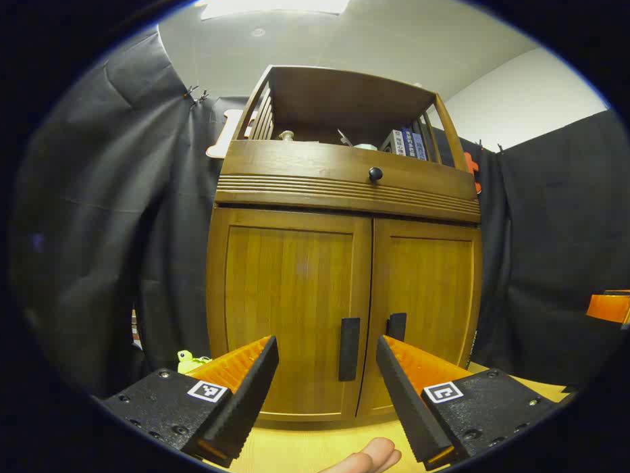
The camera sees the point at (344, 85) at a depth of 553 millimeters.
Comparing the shoe cabinet @ (344, 189) and the handles @ (348, 349), the more distant object is the shoe cabinet.
Of the pair the point at (356, 332) and the point at (423, 357), the one farther out is the point at (356, 332).
From where the picture was taken, the point at (406, 126) is about 725 millimeters away.
A string stretched from the handles @ (348, 349) to the shoe cabinet @ (344, 189) would measure 305 millimeters.
Taking depth into account, the point at (162, 315) and the point at (394, 269) are 760 millimeters apart.
The segment joining the point at (406, 126) and the point at (208, 286) has a length of 915 millimeters.
The point at (423, 357) and the point at (356, 332) are 222 millimeters apart.
